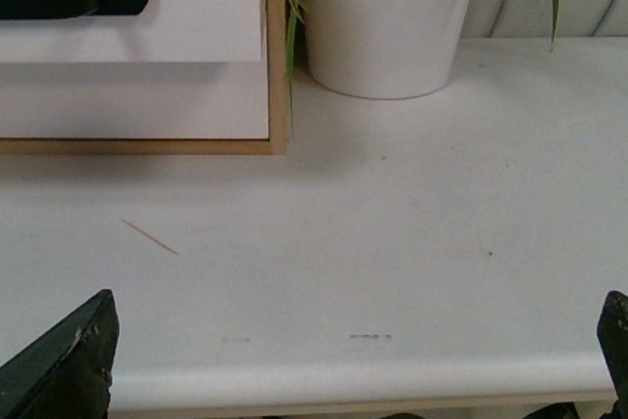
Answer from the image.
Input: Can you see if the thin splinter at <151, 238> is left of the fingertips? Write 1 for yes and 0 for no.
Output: 1
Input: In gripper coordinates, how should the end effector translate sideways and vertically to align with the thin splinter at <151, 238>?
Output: 10.0 centimetres left / 14.7 centimetres down
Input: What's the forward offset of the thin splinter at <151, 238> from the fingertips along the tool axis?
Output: 21.8 centimetres
